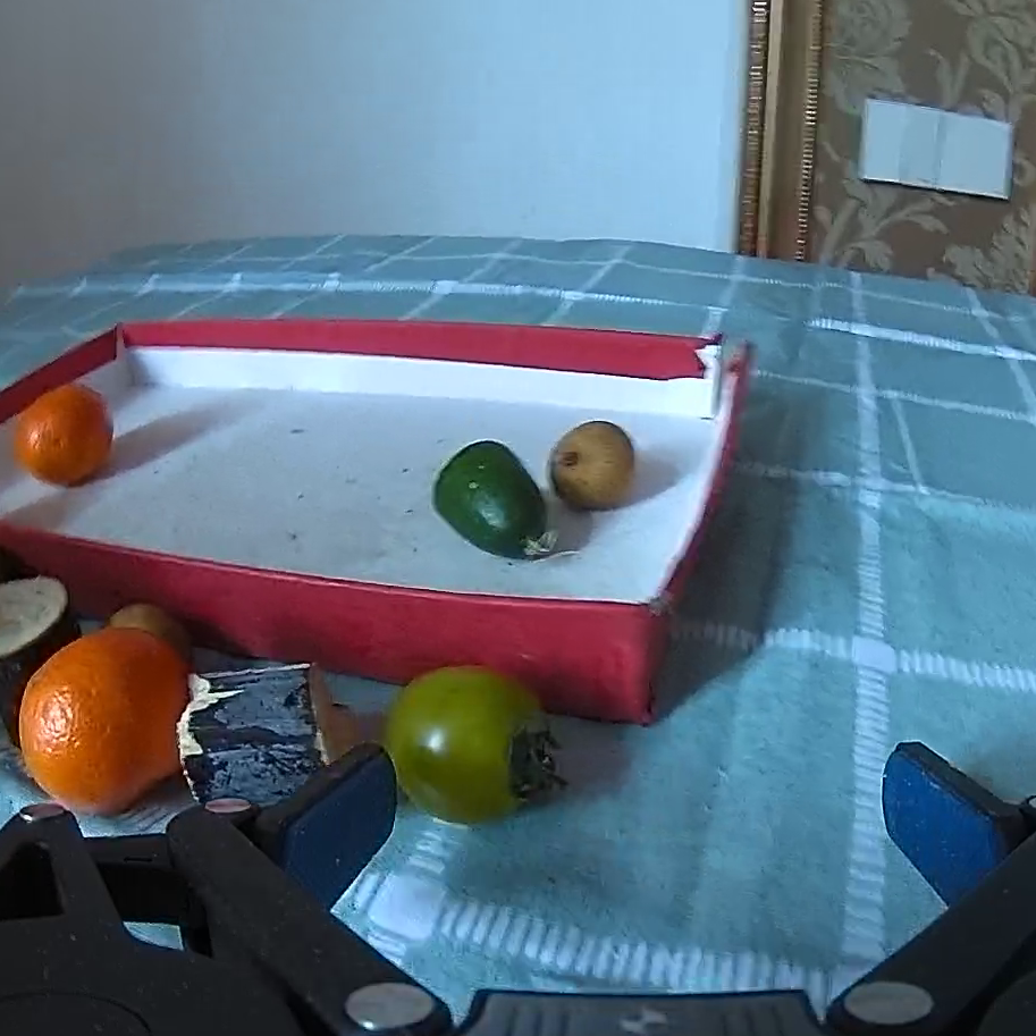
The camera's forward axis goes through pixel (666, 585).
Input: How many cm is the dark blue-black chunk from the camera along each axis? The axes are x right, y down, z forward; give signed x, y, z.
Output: (-7.6, 3.5, 15.2)
